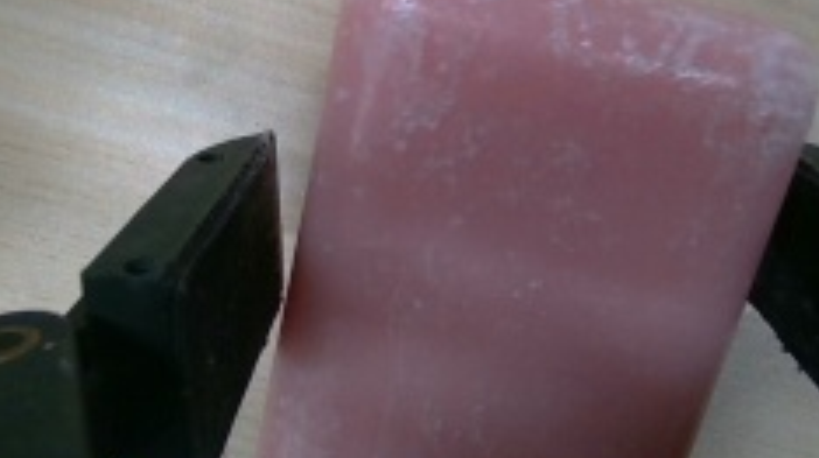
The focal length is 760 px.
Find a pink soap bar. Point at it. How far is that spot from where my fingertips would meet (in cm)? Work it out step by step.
Where the fingertips would meet: pixel (506, 183), depth: about 11.2 cm
Pink soap bar: pixel (568, 113), depth: about 6.8 cm
Ahead = object depth - fingertip depth = 6.8 - 11.2 = -4.4 cm
Right of the fingertips: about 0.2 cm
Down from the fingertips: about -0.9 cm
Distance = sqrt(ahead^2 + right^2 + down^2) = sqrt((-4.4)^2 + 0.2^2 + (-0.9)^2) = 4.5 cm
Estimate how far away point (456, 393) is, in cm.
7.4
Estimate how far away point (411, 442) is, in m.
0.08
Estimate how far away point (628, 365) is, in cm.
7.3
